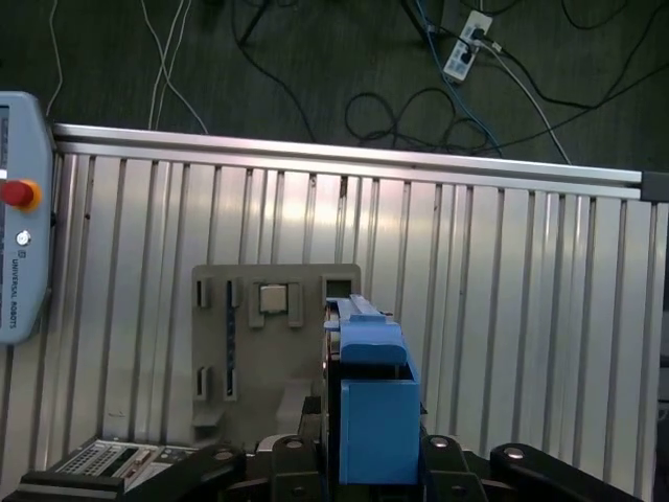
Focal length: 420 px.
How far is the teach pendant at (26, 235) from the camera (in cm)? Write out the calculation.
Physical size ≈ 28.7 cm
Edge pixels: (26, 93), (26, 338)
Size in the image = 338 − 93 = 245 px
Distance = focal length × physical size / size in the image = 420 × 28.7 / 245 = 49.2 cm
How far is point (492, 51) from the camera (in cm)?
138.8
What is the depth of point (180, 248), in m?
0.521
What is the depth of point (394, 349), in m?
0.111
